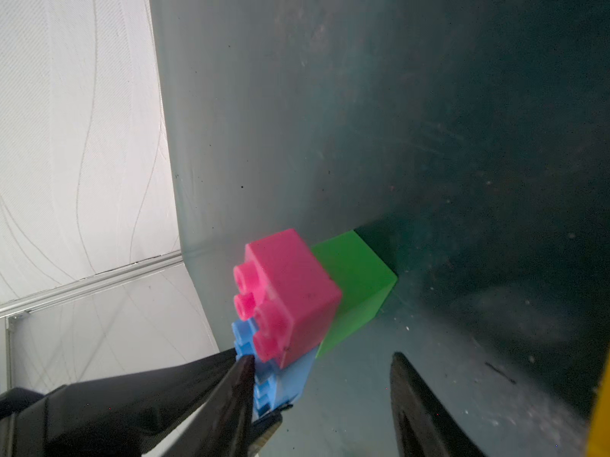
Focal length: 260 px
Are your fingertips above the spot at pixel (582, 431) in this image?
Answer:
yes
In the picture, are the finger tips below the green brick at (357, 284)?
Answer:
yes
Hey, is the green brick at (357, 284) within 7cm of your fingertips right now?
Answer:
yes
